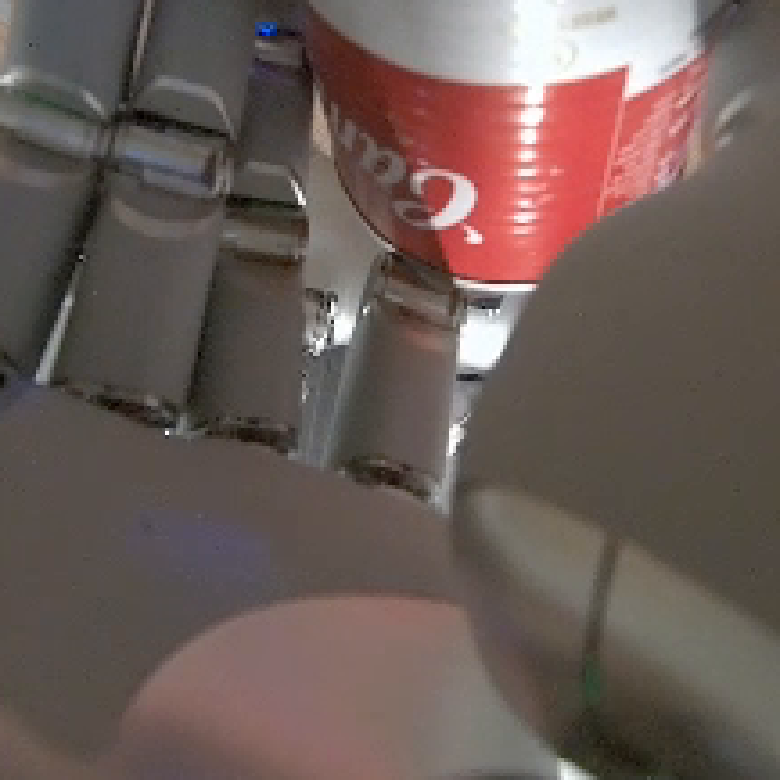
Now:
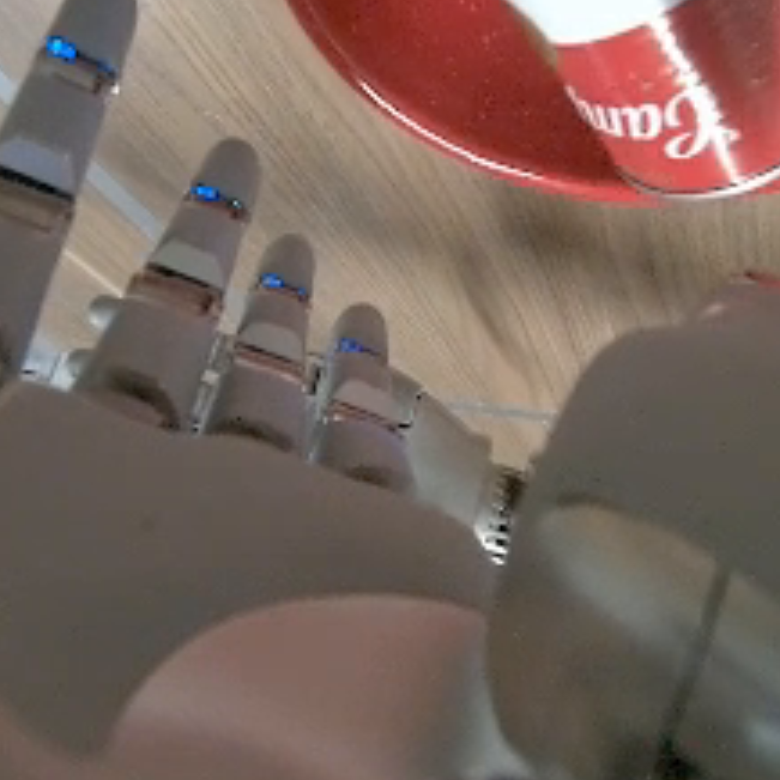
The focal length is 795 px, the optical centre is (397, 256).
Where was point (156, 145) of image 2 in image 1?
out of view
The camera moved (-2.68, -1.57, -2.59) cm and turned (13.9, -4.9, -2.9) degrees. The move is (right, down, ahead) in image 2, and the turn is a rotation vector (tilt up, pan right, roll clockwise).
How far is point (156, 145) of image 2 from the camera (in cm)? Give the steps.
In image 1: out of view, so can't triangulate
Depth ≈ 38.1 cm
